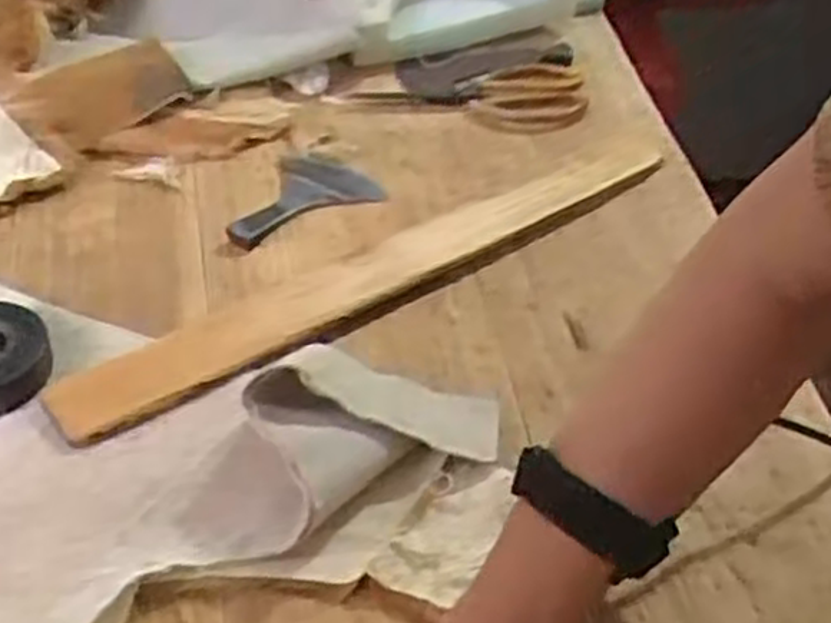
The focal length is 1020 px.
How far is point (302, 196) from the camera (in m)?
0.79
